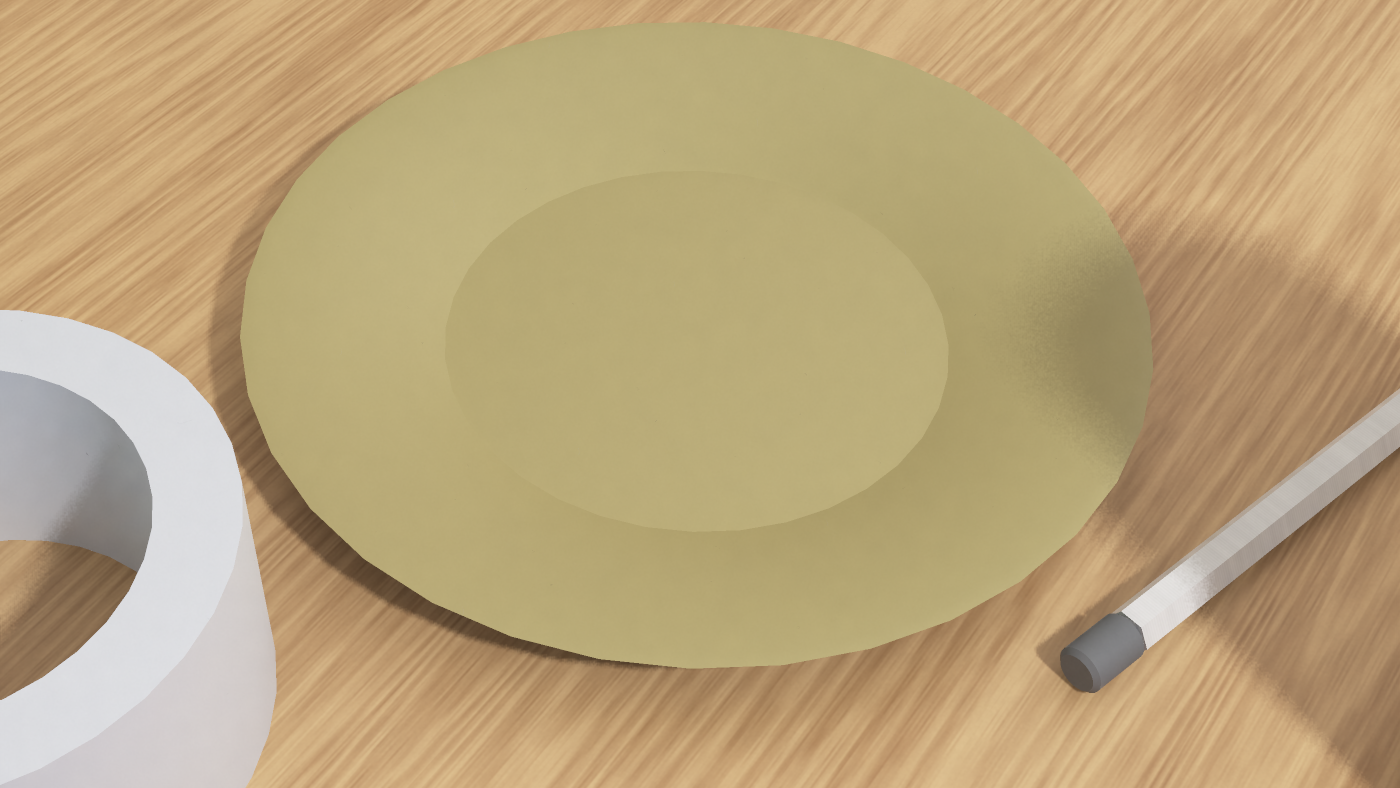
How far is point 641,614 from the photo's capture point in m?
0.371

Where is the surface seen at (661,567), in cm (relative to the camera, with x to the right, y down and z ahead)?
(-0.7, 3.2, 38.3)

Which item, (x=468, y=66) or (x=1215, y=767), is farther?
(x=468, y=66)

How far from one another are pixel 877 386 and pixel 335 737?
0.133 meters

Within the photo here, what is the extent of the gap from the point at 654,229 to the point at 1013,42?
11.8cm

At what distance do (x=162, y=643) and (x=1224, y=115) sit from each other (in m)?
0.294

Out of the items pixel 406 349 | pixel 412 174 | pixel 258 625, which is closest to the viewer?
pixel 258 625

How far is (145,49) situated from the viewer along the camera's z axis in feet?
1.637

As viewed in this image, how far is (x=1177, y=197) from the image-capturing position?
0.475 m

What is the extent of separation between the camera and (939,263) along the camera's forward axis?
1.471 feet

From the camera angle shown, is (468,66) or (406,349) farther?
(468,66)

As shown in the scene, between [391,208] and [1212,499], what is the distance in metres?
0.184

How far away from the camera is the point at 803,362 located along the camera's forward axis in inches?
16.89

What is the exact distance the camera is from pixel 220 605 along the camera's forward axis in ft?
1.077

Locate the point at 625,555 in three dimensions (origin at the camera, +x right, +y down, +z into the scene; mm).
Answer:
(-14, 30, 386)

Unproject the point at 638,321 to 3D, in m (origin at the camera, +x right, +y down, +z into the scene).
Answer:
(-0.013, -0.015, 0.435)

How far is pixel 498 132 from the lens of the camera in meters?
0.465

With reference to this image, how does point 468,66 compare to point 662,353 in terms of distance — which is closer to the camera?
point 662,353

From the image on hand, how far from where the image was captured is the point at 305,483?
0.387m

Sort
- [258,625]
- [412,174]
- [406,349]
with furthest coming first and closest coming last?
[412,174] > [406,349] > [258,625]

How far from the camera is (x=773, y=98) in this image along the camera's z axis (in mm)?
476

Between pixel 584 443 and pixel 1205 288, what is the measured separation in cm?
14.6

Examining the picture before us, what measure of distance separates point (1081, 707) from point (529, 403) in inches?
4.96
